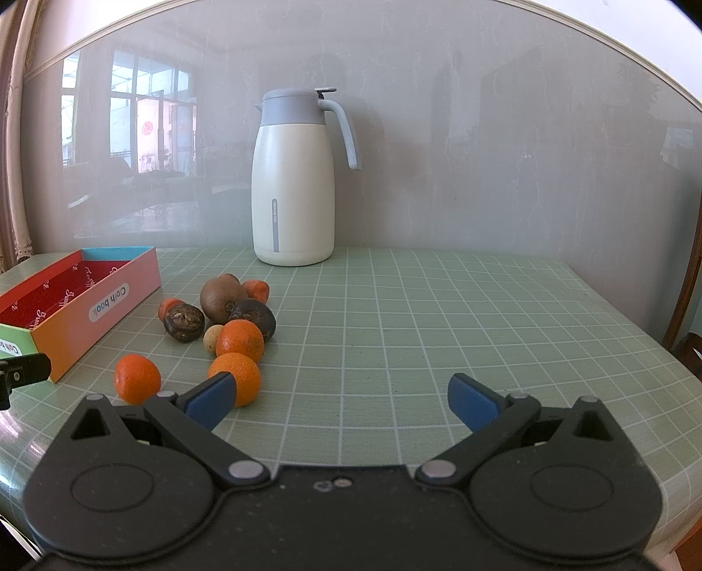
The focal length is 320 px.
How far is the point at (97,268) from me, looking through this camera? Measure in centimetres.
The camera is 40.4 centimetres from the point at (97,268).
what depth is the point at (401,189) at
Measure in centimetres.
The point at (401,189) sits about 53.7 centimetres away.
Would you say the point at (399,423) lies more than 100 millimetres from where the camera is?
yes
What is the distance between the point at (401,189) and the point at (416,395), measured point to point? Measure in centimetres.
My estimate is 40.1 centimetres.
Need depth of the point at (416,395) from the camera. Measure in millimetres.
About 234 millimetres from the camera.
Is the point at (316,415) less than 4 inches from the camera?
no
